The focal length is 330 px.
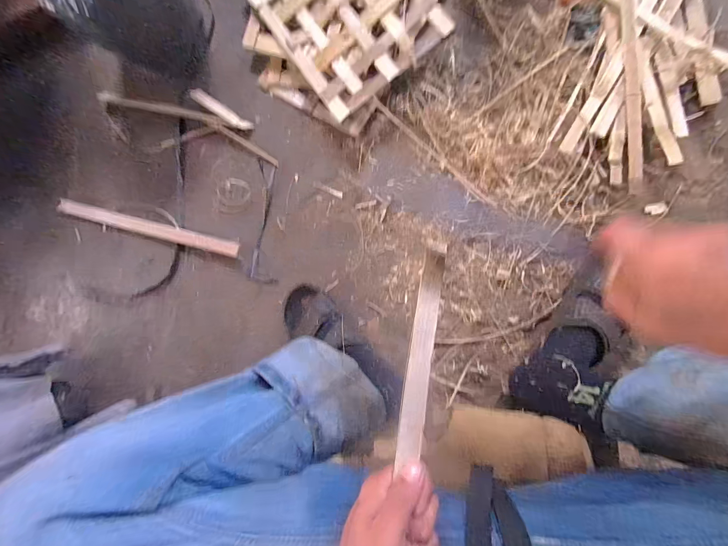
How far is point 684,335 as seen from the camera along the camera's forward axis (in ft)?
0.697

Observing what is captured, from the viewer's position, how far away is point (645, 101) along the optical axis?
480mm

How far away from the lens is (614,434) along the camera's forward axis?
0.382 m

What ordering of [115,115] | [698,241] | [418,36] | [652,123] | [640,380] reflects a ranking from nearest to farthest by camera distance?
1. [698,241]
2. [640,380]
3. [652,123]
4. [418,36]
5. [115,115]

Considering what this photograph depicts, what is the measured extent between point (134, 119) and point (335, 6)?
43.1cm

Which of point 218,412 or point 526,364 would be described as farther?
point 526,364

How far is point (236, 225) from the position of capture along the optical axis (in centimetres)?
61.9

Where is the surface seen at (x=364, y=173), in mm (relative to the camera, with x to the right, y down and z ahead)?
(1, -177, 589)

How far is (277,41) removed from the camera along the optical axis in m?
0.573

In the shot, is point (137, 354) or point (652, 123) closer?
point (652, 123)

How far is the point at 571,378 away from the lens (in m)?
0.436

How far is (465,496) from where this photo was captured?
0.342 meters

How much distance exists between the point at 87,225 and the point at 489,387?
2.733ft

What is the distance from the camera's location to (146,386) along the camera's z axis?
2.117ft

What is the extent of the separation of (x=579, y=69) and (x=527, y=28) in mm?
106

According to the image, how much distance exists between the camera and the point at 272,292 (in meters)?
0.610

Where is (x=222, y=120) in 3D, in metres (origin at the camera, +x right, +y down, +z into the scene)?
(-0.261, -0.281, 0.610)

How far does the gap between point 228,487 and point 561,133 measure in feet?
2.051

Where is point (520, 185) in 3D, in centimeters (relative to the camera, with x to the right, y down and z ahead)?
(25.5, -14.3, 54.0)

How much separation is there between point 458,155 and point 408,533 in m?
0.511

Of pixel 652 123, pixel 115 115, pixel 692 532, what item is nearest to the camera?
pixel 692 532

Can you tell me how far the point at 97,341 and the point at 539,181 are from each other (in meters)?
0.901
